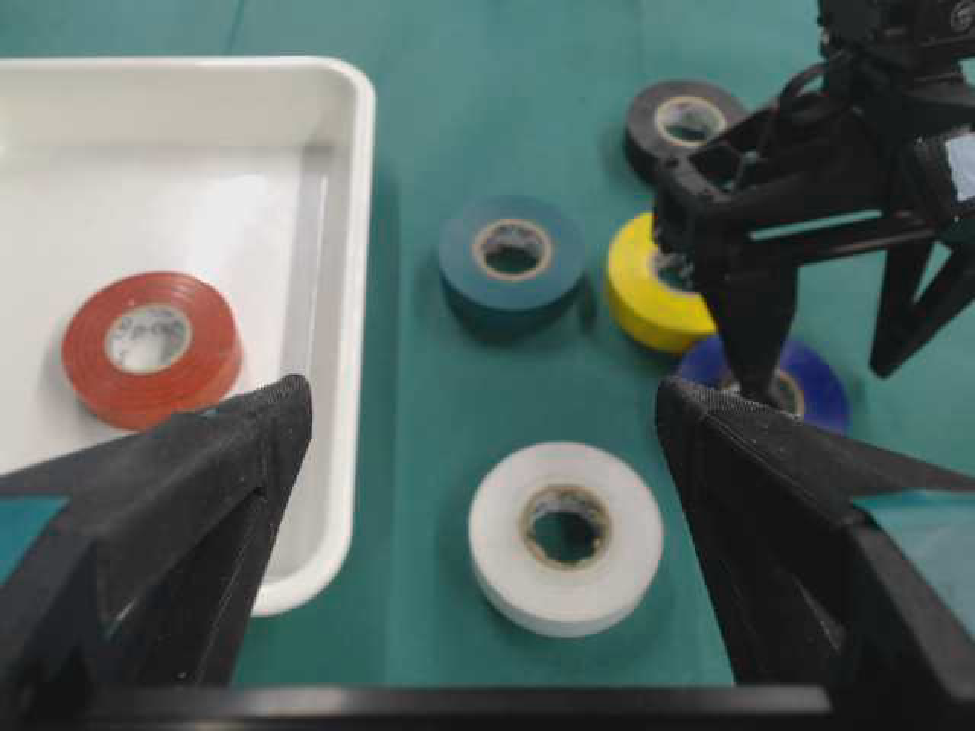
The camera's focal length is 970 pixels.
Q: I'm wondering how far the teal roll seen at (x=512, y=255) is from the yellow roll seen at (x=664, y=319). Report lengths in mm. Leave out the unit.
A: 86
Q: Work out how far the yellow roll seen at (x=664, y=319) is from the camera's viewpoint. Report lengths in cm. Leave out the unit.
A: 44.3
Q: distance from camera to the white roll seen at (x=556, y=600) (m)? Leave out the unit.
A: 0.367
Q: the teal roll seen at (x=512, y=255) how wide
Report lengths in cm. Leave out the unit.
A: 6.8
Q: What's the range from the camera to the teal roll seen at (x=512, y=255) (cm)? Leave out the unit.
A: 48.3
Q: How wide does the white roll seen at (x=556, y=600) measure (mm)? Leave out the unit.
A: 75
